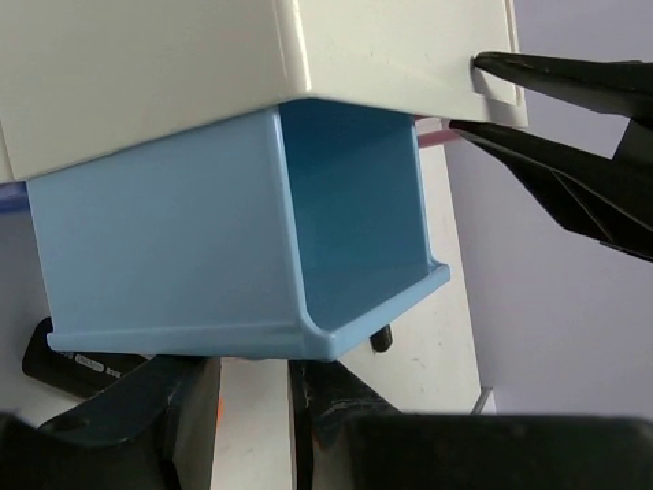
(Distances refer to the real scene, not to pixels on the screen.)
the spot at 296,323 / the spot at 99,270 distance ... 4.7cm
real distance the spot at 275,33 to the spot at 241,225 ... 3.1cm
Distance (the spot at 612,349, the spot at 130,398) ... 79.9cm
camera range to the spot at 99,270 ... 10.9cm
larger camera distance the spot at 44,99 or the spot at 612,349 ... The spot at 612,349
